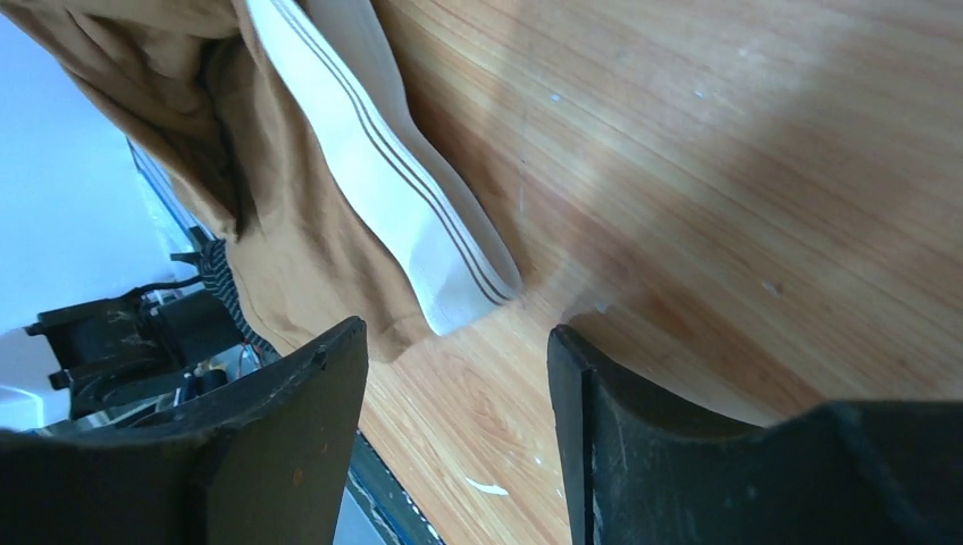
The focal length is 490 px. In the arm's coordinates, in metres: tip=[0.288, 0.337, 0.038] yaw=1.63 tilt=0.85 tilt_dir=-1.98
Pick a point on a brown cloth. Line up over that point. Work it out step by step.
Brown cloth: pixel (165, 61)
Going straight down, the gripper lands at: (475, 318)
Gap right in the image ≈ -0.149 m
Gap up in the image ≈ 0.068 m
Image right, in the arm's axes = (cos(yaw), sin(yaw)) = (cos(1.63), sin(1.63)) = (-0.059, 0.998)
Image up, in the arm's axes = (-sin(yaw), cos(yaw)) = (-0.998, -0.059)
Move = gap right * image right + gap up * image up = -0.149 * (-0.059, 0.998) + 0.068 * (-0.998, -0.059) = (-0.059, -0.153) m
Goal = tip + move = (0.288, 0.337) + (-0.059, -0.153) = (0.229, 0.184) m
Length of the move = sqrt((-0.059)^2 + (-0.153)^2) = 0.164 m
Lined up to begin with (within 0.02 m)? 0.164 >= 0.02, so no
